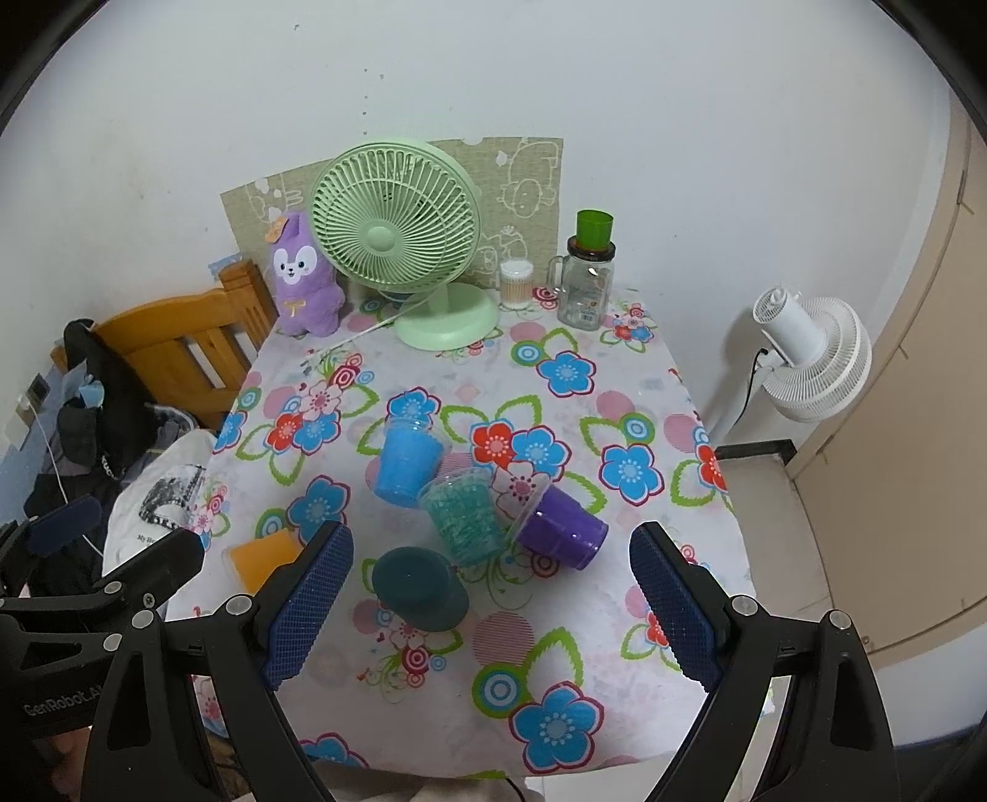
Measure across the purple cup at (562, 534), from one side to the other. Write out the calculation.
Real size ≈ 5.6 cm
Edge pixels: (548, 557), (581, 506)
Size in pixels = sqrt((581 - 548)^2 + (557 - 506)^2) = 61 px
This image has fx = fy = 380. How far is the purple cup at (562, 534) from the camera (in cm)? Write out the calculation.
Distance from the camera = focal length * real size / size in pixels = 380 * 5.6 / 61 = 34.9 cm
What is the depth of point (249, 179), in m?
0.46
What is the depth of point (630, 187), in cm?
52.1
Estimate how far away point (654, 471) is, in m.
0.43
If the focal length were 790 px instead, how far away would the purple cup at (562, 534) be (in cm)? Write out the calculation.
Distance from the camera = focal length * real size / size in pixels = 790 * 5.6 / 61 = 72.5 cm
